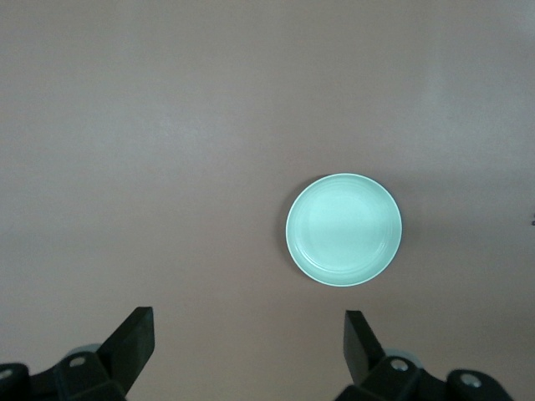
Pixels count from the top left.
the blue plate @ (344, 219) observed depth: 574 mm.
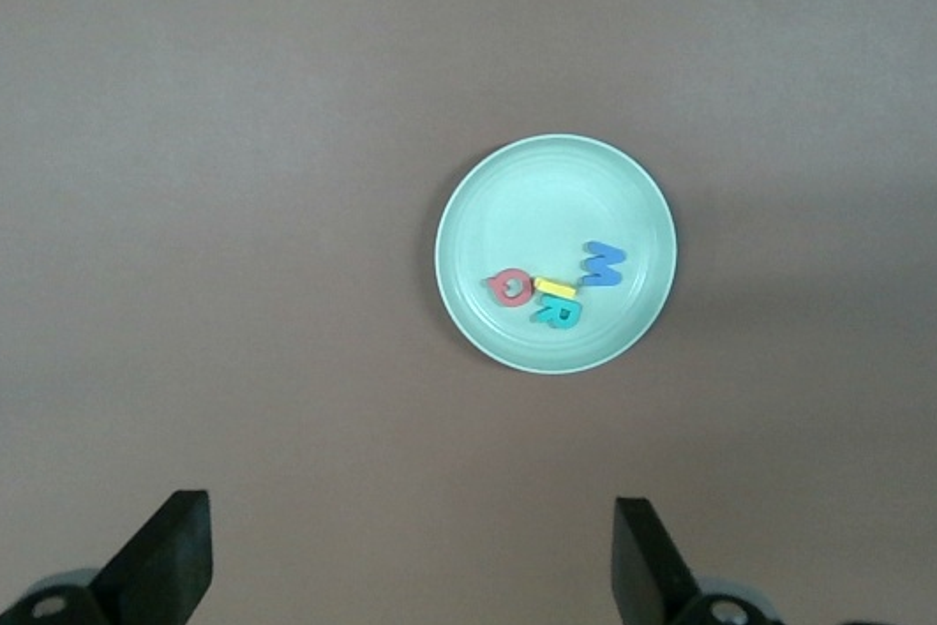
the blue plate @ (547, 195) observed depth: 575 mm.
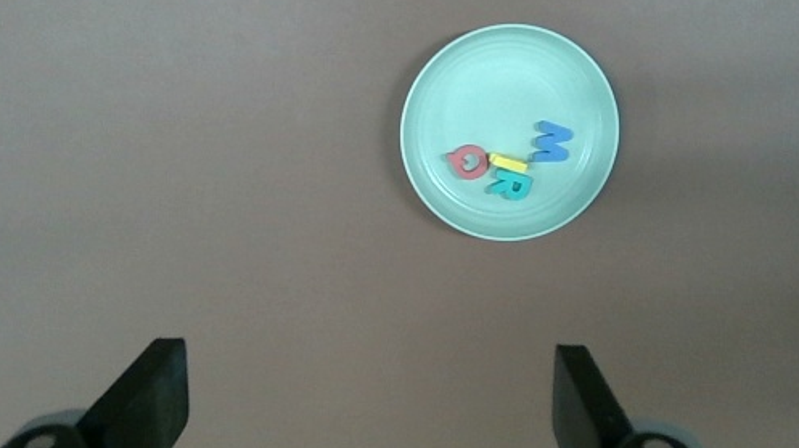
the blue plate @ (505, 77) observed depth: 578 mm.
